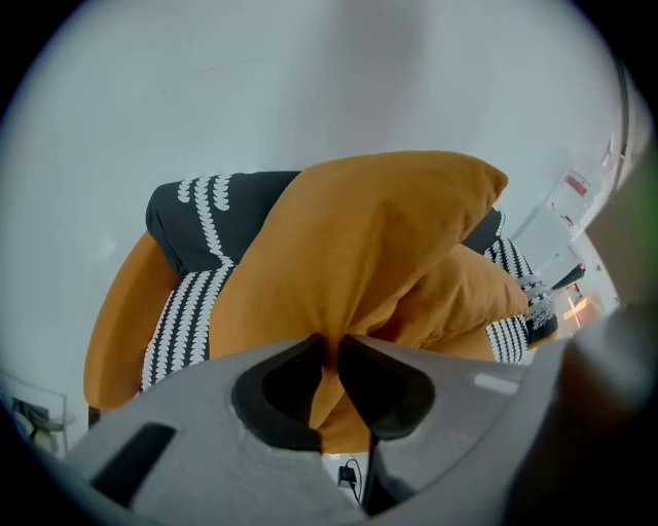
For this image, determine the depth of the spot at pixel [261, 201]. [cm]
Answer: 40.2
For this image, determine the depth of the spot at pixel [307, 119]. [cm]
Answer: 30.9
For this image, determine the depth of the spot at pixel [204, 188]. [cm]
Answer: 35.4
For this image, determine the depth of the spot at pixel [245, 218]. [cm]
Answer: 41.7
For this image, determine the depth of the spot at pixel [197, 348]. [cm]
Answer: 32.0
